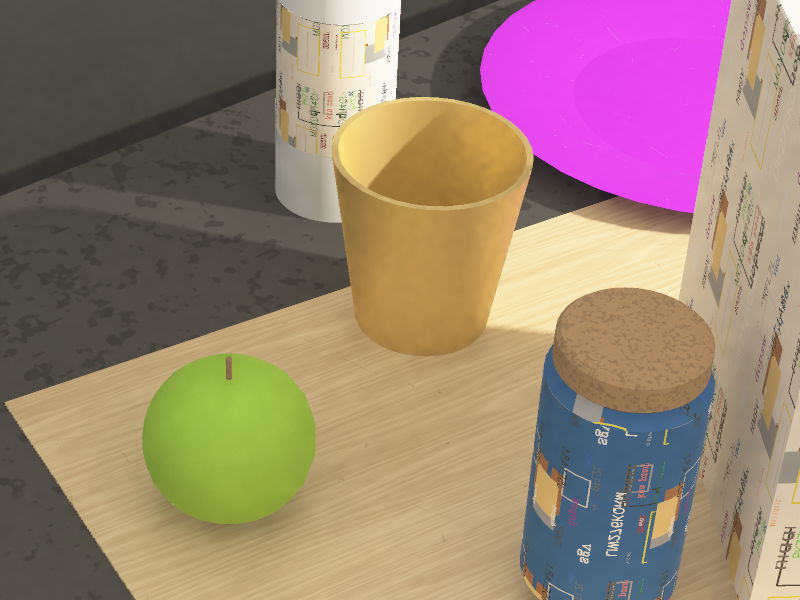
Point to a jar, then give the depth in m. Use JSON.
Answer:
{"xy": [617, 447], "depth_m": 0.692}

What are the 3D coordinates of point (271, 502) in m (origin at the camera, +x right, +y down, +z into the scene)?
(-0.052, 0.082, 0.767)

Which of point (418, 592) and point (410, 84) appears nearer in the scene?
point (418, 592)

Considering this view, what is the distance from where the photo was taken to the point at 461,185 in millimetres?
902

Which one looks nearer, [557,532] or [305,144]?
[557,532]

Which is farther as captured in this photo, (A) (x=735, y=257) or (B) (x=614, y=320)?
(A) (x=735, y=257)

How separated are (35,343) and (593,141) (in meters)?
0.325

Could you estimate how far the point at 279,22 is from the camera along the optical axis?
0.916 meters

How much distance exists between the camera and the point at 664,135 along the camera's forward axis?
103.5cm

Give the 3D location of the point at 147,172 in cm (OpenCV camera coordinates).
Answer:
(-13.2, -6.7, 99.3)

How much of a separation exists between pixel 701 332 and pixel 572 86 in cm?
39.1

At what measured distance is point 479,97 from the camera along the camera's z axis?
1066 mm

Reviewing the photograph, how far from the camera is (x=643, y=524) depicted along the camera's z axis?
2.354 feet

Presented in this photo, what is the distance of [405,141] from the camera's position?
0.893 meters

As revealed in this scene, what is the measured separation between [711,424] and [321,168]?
24.9 cm

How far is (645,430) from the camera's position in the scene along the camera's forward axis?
0.687 metres

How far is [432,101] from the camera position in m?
0.885

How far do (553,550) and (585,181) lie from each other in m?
0.287
